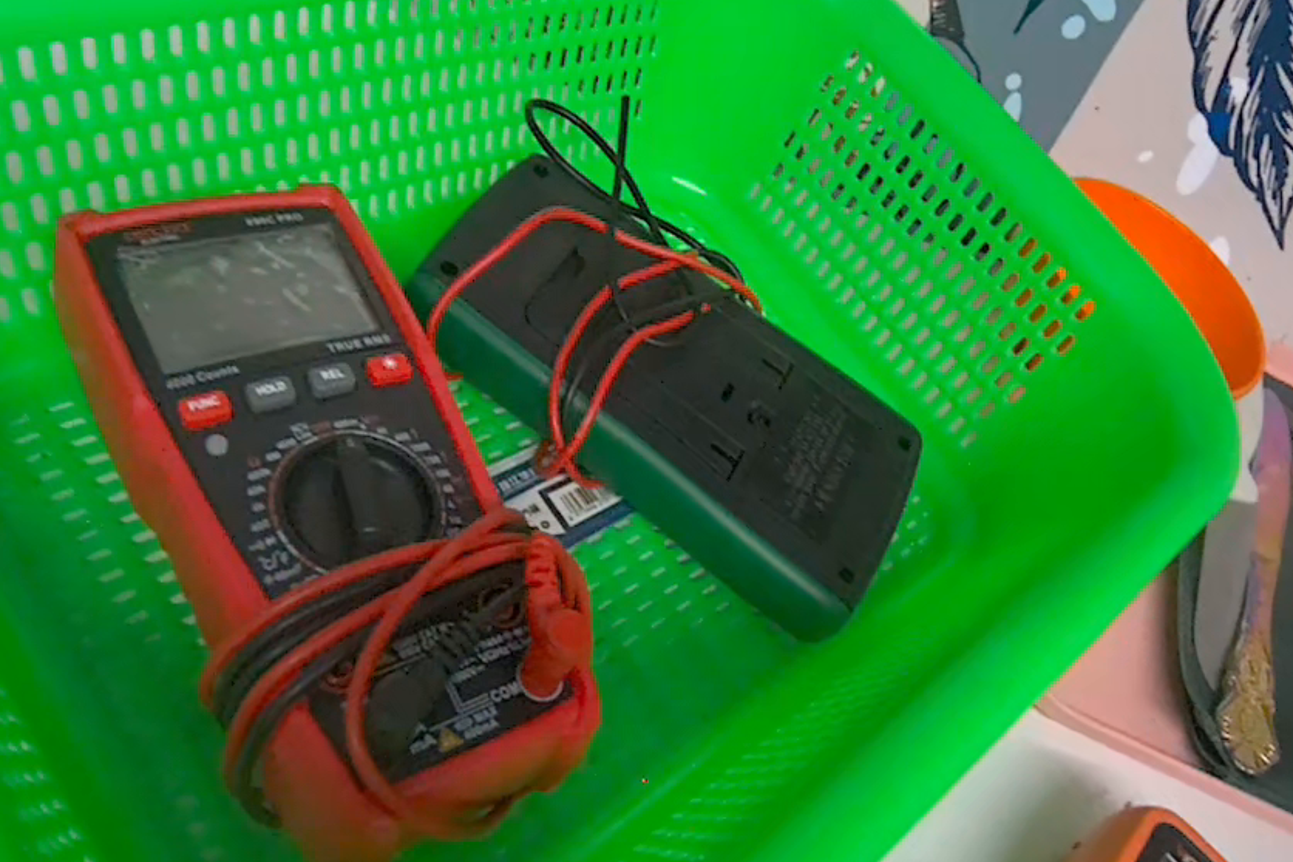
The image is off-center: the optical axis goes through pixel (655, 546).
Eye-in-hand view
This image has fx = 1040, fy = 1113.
so where's the red meter relative to the camera? x, y, z please, in centimeters, axes x forward, y left, z up.
(24.5, 7.4, 0.9)

